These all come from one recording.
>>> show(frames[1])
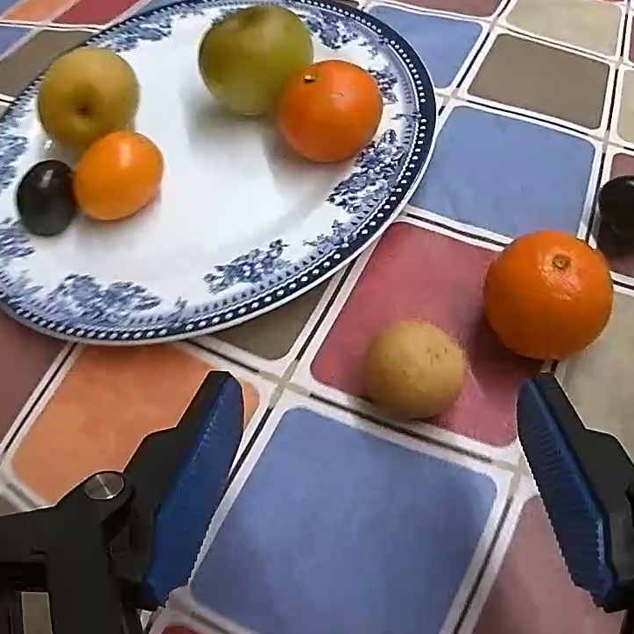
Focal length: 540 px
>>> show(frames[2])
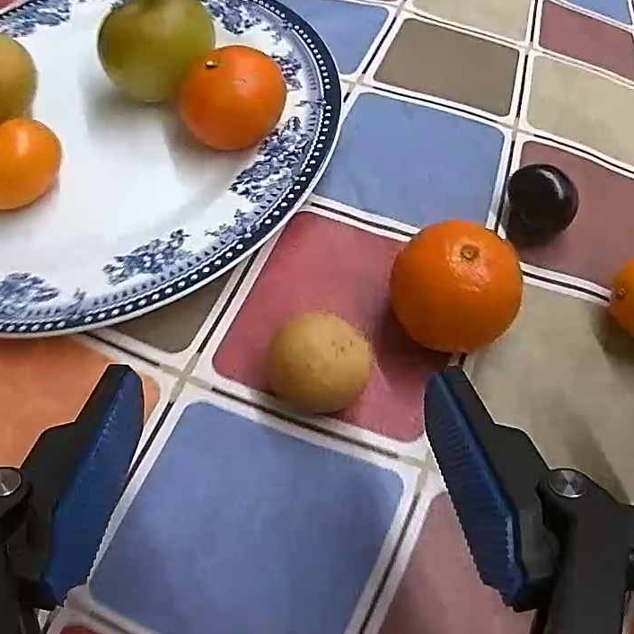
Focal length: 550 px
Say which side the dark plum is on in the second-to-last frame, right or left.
right
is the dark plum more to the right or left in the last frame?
right
